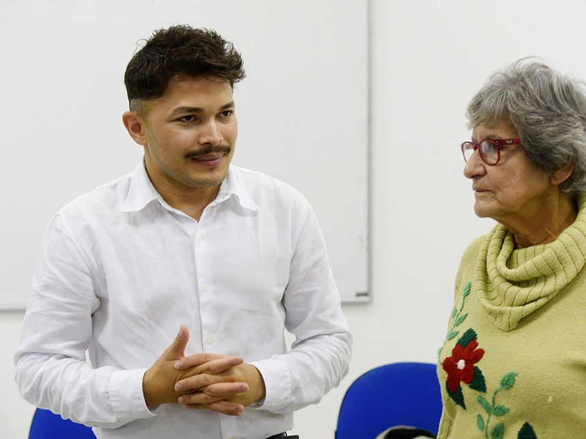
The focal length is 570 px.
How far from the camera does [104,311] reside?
1522 millimetres

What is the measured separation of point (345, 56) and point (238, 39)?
1.75 ft

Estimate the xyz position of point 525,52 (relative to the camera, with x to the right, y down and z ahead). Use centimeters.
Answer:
(122, -87, 293)

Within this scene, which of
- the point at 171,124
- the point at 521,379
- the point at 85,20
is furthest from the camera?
the point at 85,20

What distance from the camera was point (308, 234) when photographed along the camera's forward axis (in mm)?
1647

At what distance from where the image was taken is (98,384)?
140 cm

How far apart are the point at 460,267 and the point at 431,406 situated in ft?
2.47

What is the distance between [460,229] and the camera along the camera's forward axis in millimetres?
2963

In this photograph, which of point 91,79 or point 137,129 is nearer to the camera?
point 137,129

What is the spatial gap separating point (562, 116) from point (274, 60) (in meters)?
1.75

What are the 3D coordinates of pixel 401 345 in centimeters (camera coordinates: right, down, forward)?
(57, 66, 297)

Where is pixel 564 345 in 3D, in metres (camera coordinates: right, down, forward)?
(0.59, 0.27, 1.22)

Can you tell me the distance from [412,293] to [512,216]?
163 centimetres

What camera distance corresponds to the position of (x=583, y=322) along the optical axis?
1214 mm

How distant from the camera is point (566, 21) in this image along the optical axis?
9.60 ft

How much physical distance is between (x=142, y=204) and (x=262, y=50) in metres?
1.49

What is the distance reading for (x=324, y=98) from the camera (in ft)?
9.25

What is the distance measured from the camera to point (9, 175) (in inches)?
107

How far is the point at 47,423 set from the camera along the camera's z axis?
80.7 inches

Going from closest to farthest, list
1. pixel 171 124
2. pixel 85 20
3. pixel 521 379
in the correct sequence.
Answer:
pixel 521 379, pixel 171 124, pixel 85 20

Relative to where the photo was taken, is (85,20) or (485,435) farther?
(85,20)

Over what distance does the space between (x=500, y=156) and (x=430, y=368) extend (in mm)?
1071

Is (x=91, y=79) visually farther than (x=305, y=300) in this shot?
Yes
